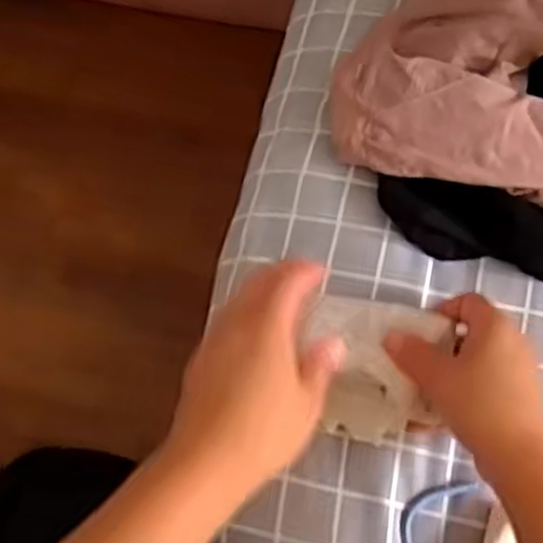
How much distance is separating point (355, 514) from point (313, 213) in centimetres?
20.3

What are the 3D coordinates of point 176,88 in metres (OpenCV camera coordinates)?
(-0.129, -0.253, 1.134)

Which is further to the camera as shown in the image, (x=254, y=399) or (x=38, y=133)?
(x=38, y=133)

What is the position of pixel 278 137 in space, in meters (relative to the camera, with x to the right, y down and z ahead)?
(0.006, -0.102, 0.622)

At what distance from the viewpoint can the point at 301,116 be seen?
618 millimetres

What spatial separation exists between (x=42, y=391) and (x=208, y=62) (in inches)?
19.05

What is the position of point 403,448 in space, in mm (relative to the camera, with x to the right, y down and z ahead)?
(86, 113, 545)

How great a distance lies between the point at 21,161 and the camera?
1177 millimetres

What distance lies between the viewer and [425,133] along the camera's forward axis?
1.818 feet

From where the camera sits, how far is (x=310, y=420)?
0.456m

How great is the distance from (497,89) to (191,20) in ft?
2.281

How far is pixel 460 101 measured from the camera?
54.4cm

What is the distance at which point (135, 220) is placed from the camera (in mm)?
1145

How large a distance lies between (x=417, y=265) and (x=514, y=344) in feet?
0.379

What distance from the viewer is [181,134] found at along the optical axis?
113.6cm

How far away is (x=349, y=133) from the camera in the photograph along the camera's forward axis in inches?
22.70

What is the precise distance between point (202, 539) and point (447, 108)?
0.311 meters

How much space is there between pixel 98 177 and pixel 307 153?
60.5 cm

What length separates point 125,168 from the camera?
1.148 meters
